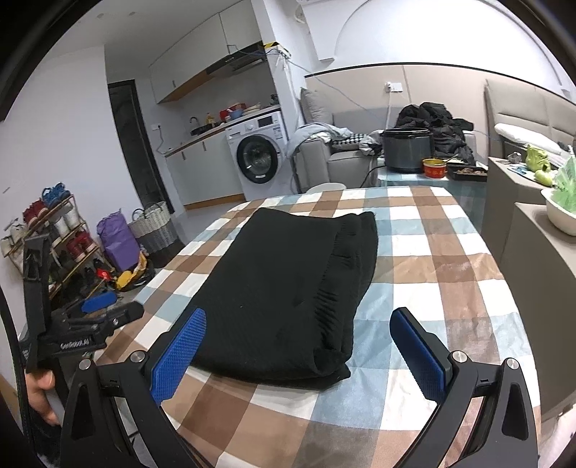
Next: depth of the spot at (197, 209) minus depth of the spot at (370, 250). [m] The camera's distance to the spot at (197, 209) is greater than its distance to the spot at (370, 250) by 2.697 m.
Next: depth of the spot at (336, 208) minus depth of the spot at (431, 255). [m] The camera's distance to the spot at (336, 208) is greater than its distance to the spot at (431, 255) by 0.248 m.
Next: depth of the spot at (481, 192) minus depth of the spot at (215, 288). [m] The camera's distance to the spot at (481, 192) is greater than its distance to the spot at (215, 288) by 0.401 m.
please estimate depth for the spot at (354, 85)
[m] Measured from the camera, the spot at (354, 85) is 2.045 m away.
Estimate the true distance between the spot at (370, 250) and the spot at (431, 255). [m] Measured point to point, the spot at (370, 250) and the spot at (431, 255) are 0.106 m apart.
